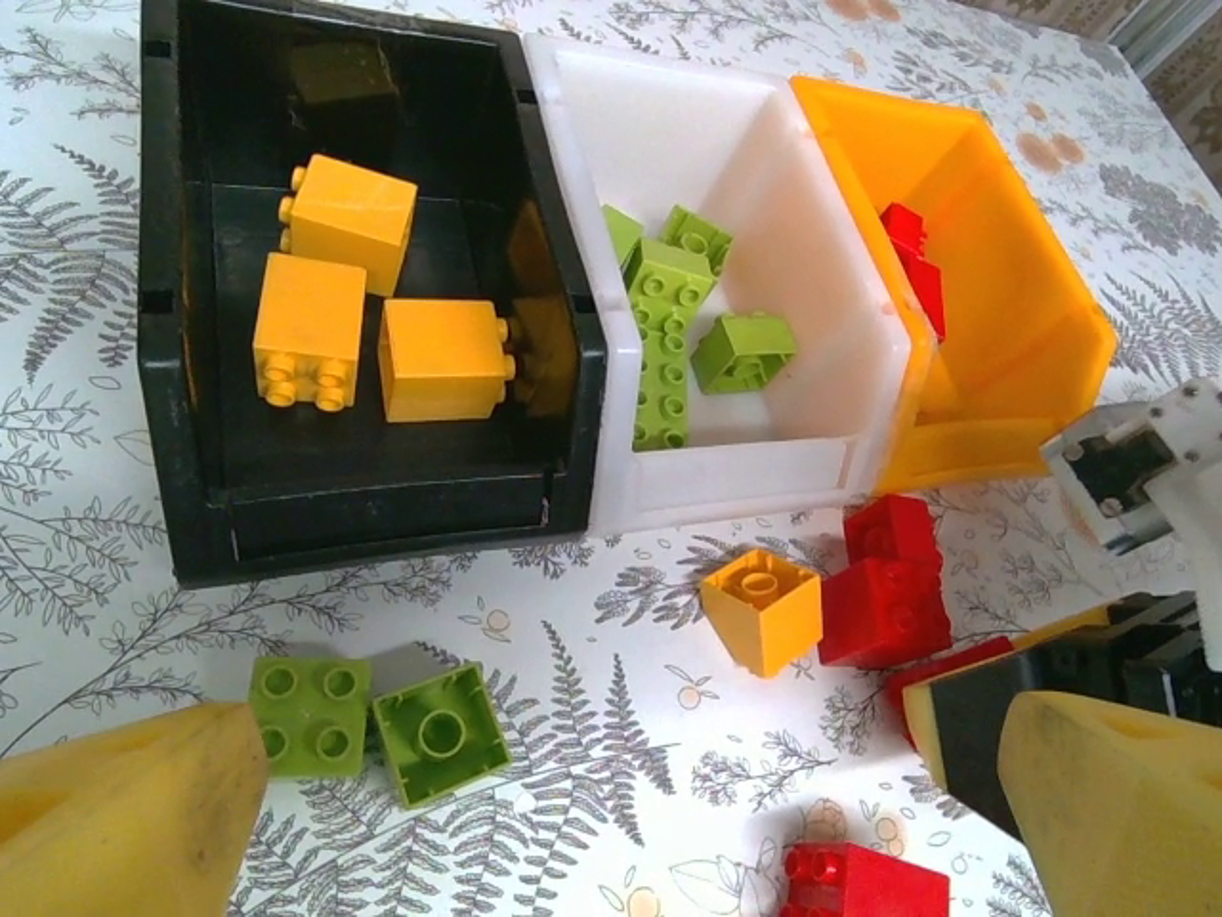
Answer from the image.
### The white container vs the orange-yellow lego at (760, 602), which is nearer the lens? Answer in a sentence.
The orange-yellow lego sits closer.

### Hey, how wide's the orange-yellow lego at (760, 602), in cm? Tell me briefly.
About 4.2cm across.

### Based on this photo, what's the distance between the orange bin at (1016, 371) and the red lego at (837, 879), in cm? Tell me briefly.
~24.8cm

